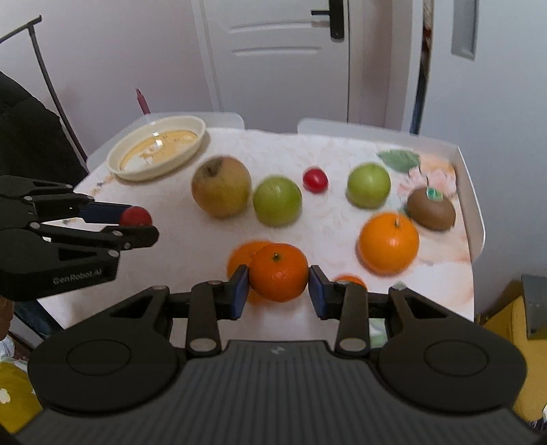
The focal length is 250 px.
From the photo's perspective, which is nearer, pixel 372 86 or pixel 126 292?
pixel 126 292

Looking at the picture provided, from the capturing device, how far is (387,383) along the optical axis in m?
0.041

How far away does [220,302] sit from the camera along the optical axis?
0.092 metres

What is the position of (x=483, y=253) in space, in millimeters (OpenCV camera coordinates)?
(568, 118, 518)

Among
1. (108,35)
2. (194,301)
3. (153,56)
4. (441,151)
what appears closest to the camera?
(194,301)

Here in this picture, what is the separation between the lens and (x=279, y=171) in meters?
0.362

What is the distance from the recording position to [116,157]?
16.35 inches

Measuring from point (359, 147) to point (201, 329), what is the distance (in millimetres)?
376

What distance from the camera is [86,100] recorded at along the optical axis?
688mm

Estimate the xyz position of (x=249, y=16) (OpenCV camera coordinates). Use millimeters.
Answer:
(-137, -970, 996)

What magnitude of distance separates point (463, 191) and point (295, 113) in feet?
3.825

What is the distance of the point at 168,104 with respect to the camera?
3.657 ft

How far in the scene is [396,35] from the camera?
0.571 meters

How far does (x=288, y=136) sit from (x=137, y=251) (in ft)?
0.985

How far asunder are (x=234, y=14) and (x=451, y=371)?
1441 mm

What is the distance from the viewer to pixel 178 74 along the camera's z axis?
111.5 centimetres

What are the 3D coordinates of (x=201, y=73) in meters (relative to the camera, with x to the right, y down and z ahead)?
(-0.430, -0.791, 1.272)

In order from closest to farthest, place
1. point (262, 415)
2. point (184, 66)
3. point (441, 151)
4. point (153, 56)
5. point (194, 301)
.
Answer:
point (262, 415)
point (194, 301)
point (441, 151)
point (153, 56)
point (184, 66)

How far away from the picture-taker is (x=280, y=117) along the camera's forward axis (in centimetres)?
137.1

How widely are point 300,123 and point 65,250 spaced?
381 mm

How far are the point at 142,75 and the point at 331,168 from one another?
1.028m

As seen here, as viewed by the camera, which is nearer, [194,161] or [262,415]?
[262,415]

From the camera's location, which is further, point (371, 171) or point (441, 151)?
point (441, 151)
